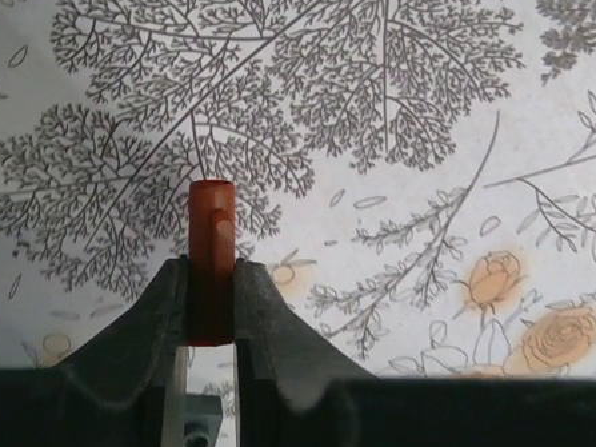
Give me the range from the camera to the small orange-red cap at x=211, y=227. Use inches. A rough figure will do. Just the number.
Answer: 5
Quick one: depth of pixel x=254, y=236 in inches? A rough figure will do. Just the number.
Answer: 6
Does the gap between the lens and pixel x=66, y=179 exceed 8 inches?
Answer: no
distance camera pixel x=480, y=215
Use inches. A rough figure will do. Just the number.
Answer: 7
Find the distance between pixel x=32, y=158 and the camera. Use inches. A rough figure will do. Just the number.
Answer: 5
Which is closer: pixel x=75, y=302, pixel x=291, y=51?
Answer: pixel x=291, y=51
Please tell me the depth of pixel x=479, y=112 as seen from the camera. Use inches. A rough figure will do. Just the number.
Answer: 6
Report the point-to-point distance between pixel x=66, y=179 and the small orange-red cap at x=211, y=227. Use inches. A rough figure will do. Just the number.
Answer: 2
